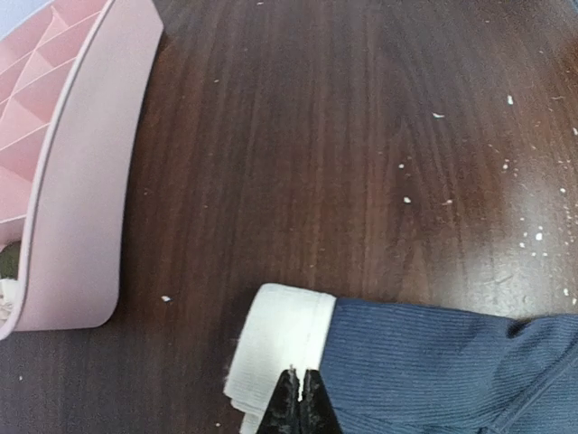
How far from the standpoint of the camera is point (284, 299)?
136 mm

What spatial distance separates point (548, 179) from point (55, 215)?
291 mm

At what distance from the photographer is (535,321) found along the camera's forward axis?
0.122 m

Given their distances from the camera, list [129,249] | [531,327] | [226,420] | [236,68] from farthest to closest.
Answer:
1. [236,68]
2. [129,249]
3. [226,420]
4. [531,327]

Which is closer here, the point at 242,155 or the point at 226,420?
the point at 226,420

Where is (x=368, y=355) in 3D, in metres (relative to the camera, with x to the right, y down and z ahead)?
(0.031, 0.057, 0.123)

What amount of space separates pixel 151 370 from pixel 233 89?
19.7 centimetres

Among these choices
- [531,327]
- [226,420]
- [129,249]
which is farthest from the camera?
[129,249]

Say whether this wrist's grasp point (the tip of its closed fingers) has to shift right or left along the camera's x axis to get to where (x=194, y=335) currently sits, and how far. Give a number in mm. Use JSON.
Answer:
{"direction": "left", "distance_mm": 59}

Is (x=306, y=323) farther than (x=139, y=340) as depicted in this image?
No

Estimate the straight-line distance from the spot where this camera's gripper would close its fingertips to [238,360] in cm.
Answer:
3.7

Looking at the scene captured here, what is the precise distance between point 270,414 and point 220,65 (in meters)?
0.235

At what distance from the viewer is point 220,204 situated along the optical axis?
0.178m

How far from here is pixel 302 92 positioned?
19.5 centimetres

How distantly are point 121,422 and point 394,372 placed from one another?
171mm

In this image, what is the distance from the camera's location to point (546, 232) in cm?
14.7

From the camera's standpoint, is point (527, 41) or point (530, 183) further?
point (527, 41)

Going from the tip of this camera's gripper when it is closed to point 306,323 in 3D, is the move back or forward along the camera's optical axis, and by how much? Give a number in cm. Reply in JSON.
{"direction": "forward", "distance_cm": 3.5}

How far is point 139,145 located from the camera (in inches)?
7.95

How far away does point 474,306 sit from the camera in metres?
0.143

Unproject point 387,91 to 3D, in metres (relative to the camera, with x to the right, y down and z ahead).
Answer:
(0.062, -0.091, 0.187)

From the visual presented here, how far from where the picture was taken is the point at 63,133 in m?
0.123

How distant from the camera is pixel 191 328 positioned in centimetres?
15.9

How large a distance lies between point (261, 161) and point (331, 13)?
15.8cm

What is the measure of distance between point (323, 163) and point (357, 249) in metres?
0.055

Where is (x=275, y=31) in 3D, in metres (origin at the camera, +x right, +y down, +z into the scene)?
(-0.018, -0.163, 0.219)

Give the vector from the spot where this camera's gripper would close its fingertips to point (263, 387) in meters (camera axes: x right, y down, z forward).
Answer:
(-0.015, 0.014, 0.022)
